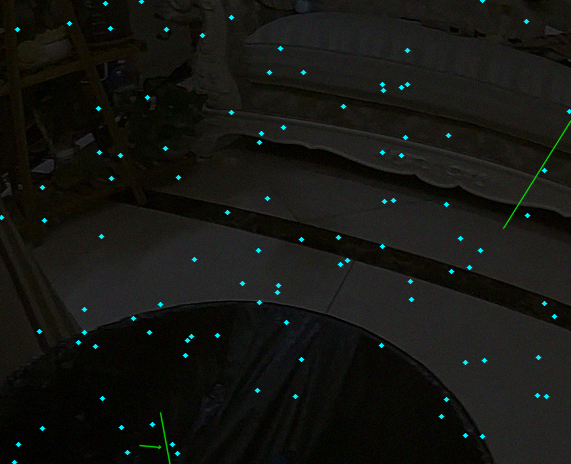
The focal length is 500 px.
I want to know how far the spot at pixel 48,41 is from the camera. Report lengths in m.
About 1.11 m
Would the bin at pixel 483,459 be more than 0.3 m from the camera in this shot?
No
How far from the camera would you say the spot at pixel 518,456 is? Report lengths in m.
About 0.78 m
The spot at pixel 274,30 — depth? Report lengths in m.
About 1.45 m
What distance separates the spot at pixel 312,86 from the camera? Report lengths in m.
About 1.44 m
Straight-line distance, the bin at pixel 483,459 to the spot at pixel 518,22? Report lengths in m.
About 1.75 m
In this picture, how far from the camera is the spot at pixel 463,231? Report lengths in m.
About 1.38 m
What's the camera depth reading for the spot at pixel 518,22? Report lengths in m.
About 1.53 m
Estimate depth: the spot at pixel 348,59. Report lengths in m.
About 1.34 m
